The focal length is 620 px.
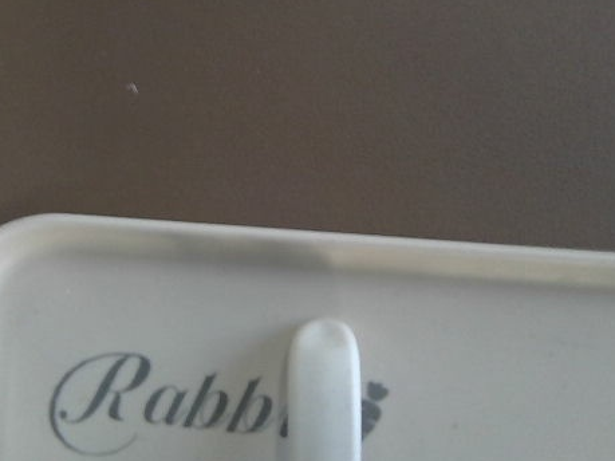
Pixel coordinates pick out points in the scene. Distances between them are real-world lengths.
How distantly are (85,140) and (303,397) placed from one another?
0.088 m

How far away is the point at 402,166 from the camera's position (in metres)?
0.160

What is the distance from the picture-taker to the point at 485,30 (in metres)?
0.157

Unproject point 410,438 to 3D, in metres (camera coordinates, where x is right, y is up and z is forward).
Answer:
(0.025, -0.051, 0.158)

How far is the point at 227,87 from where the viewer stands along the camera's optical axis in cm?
16.1

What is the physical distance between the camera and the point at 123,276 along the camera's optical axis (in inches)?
6.28

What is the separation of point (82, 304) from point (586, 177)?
132mm

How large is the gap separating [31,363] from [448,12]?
0.141 m

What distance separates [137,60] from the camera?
0.161 m

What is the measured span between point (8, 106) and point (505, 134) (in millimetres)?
132

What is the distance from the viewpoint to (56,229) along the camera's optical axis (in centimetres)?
15.3

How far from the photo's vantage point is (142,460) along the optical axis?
0.529 ft

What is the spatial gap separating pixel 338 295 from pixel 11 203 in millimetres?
92

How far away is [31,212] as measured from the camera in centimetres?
16.4

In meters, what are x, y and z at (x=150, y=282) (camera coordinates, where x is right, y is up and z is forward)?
(-0.041, -0.013, 0.159)

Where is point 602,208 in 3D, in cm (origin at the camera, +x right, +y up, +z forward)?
(7.3, 0.6, 15.8)

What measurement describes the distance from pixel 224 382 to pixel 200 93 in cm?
7.6

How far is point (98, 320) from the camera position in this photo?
160 mm
